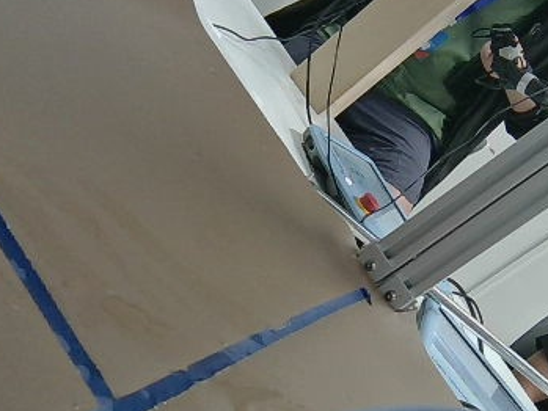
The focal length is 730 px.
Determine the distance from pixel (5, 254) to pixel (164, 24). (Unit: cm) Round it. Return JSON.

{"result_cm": 38}

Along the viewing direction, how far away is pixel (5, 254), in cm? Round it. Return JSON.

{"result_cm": 31}

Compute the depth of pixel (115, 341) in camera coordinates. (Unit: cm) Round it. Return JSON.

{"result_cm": 33}

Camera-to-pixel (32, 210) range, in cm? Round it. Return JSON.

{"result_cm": 34}

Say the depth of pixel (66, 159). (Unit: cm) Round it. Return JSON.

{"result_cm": 39}

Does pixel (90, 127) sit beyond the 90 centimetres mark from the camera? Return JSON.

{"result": false}

